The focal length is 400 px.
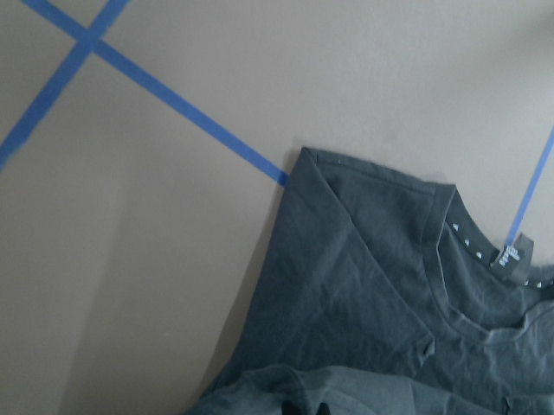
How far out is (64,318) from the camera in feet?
0.83

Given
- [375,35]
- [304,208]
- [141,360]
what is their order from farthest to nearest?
[375,35] > [304,208] > [141,360]

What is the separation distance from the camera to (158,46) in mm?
272

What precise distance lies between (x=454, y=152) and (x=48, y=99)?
0.33 meters

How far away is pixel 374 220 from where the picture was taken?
0.34 meters

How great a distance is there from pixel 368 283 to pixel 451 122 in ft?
0.56

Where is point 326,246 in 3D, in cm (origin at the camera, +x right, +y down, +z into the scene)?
(3.9, 3.0, 32.2)

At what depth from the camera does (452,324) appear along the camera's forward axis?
1.234 feet

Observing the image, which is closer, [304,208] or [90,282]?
[90,282]

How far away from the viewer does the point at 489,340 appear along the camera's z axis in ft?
1.30

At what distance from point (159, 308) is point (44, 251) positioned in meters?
0.08

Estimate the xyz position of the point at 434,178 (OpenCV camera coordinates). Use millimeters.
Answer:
(143, -29, 367)

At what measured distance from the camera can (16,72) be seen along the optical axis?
0.788 feet

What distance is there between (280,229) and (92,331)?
0.477 feet

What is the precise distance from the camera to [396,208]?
0.35 metres

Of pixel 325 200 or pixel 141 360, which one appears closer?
pixel 141 360

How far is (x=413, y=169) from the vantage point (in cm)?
35.8

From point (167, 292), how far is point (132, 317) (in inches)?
1.06

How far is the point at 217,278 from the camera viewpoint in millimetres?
290

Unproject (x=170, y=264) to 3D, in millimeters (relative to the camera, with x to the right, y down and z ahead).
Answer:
(-74, 38, 277)

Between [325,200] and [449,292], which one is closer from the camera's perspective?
[325,200]

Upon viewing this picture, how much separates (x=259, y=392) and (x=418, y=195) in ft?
0.71

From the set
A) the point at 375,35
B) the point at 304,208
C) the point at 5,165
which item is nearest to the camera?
the point at 5,165
